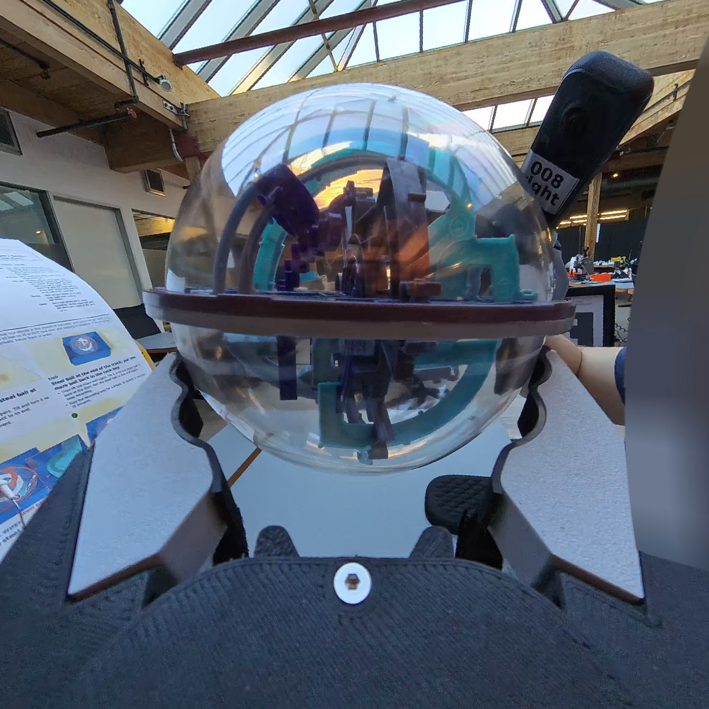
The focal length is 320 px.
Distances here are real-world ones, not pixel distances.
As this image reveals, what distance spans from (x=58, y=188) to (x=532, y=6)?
289.34 inches

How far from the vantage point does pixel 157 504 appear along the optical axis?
0.07 metres

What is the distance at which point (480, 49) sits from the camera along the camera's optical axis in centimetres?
361.0

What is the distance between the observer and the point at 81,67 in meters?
3.03

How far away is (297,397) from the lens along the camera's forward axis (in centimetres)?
9.3

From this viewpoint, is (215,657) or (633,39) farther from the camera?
(633,39)

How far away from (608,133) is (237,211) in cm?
21.1

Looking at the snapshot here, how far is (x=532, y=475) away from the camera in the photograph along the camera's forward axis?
0.07m

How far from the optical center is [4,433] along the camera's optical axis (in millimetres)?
359

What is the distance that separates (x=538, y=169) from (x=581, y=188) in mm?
31

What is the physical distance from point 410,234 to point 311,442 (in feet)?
0.23

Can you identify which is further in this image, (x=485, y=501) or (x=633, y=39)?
(x=633, y=39)

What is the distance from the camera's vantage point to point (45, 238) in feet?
12.67

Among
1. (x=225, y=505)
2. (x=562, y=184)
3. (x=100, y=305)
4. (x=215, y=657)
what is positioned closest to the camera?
(x=215, y=657)

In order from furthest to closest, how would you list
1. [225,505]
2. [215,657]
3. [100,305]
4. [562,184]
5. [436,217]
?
[100,305] > [562,184] > [436,217] > [225,505] > [215,657]

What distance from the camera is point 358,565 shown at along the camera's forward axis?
5.2cm

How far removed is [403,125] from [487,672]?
0.422 feet

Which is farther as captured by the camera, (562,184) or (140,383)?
(140,383)

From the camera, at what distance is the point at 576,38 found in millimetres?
3428

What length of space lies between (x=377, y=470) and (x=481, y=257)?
76 mm

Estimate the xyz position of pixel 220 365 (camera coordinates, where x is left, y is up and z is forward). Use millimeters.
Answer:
(40, -4, 96)

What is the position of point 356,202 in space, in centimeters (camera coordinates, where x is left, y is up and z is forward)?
(-0.1, 4.5, 9.5)

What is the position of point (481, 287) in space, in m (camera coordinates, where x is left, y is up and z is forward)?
(-0.038, 0.019, 0.093)
